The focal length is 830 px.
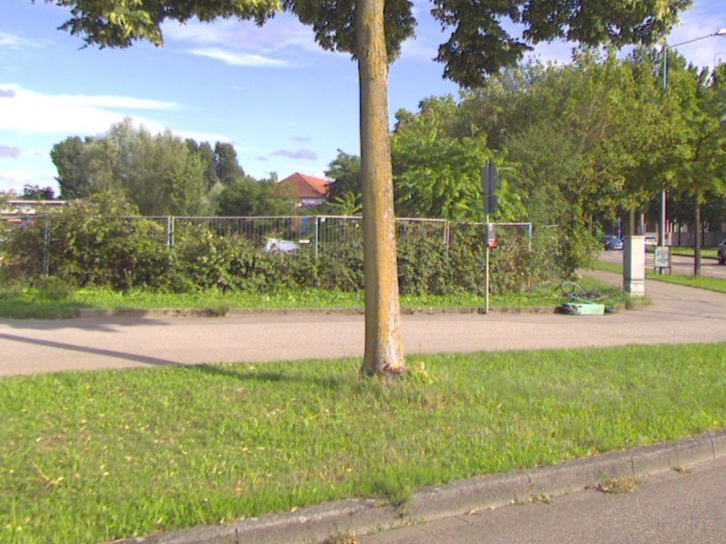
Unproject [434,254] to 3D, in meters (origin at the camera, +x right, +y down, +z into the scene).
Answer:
(1.72, -0.42, 20.41)

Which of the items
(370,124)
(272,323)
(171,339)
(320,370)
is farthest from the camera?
(272,323)

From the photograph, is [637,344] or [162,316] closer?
[637,344]

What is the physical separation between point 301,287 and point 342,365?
10134 mm

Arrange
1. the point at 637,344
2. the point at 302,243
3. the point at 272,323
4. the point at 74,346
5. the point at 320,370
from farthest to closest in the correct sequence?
1. the point at 302,243
2. the point at 272,323
3. the point at 637,344
4. the point at 74,346
5. the point at 320,370

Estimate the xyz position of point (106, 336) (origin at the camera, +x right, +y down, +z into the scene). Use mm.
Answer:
(-3340, 808, 10715)

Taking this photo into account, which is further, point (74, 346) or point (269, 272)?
point (269, 272)

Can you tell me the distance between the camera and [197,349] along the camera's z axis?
32.5ft

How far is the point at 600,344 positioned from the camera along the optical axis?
1162 cm

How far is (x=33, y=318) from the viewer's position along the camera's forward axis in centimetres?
1232

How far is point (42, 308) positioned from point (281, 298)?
5.22 metres

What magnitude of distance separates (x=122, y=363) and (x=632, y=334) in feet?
26.0

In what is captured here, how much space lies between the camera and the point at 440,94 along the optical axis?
5765 cm

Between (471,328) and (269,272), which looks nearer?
(471,328)

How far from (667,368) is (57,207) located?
15.5 meters

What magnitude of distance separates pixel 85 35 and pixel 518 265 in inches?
707

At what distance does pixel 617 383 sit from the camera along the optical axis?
8.76 metres

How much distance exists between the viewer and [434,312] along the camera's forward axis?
15.4 metres

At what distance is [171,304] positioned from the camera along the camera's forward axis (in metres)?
14.6

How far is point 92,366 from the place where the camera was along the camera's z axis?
867 cm

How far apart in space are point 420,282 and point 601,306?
14.4ft

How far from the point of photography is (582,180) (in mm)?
28966

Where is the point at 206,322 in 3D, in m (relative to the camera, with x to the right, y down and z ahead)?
(-2.40, 0.74, 12.62)
